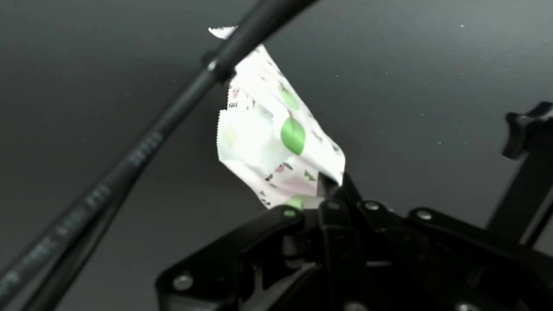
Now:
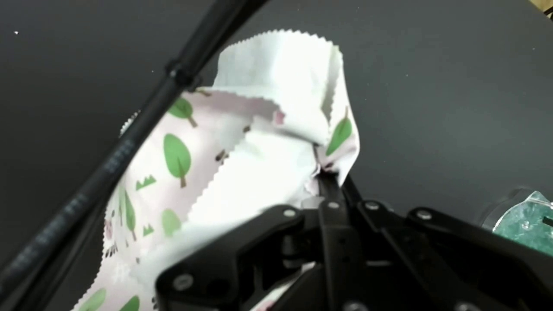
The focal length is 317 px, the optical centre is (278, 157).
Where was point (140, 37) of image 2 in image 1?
[329, 49]
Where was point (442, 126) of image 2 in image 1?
out of view
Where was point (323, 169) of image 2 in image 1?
moved
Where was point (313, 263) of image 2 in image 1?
moved
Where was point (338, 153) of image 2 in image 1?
moved
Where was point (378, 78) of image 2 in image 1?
[519, 47]
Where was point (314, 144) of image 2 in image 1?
moved
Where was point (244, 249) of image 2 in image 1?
on the gripper
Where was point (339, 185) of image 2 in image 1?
on the gripper
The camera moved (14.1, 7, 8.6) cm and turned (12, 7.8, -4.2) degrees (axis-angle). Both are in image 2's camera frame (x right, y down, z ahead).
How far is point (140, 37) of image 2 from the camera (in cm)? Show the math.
In image 1: (329, 49)
Lens distortion: small
Without the rotation = (329, 49) rotated by (-12, -7.8, 4.2) degrees = (289, 122)
Parallax in x = 289 - 140 = 149 px
Pixels from centre = 289 - 278 = 11 px
Depth = (focal length * move right - pixels from centre * move ahead) / parallax = (317 * 14.1 - 11 * 8.6) / 149 = (4469.7 - 94.6) / 149 = 4375.1 / 149 = 29.4 cm
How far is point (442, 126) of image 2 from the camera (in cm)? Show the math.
In image 1: out of view, so can't triangulate
Depth by eye: about 45.5 cm
